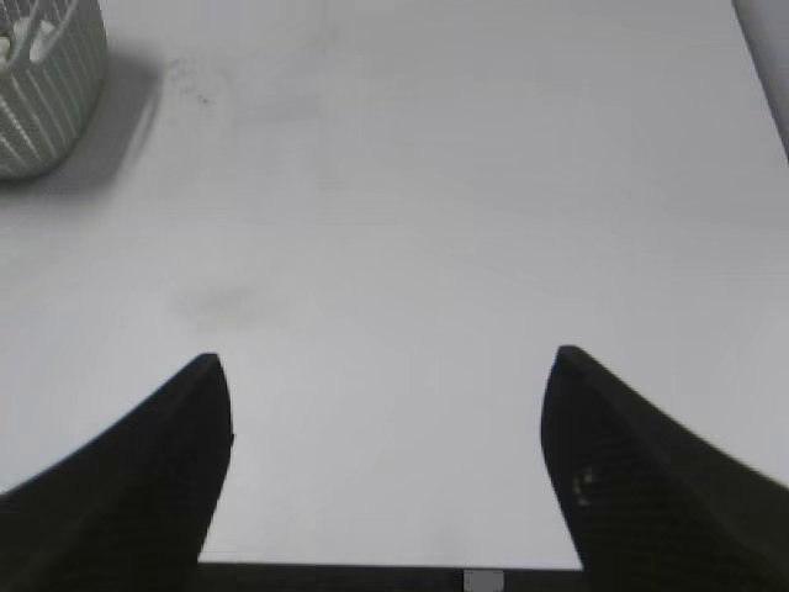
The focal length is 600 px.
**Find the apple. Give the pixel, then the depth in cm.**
no apple in this image

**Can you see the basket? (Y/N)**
Y

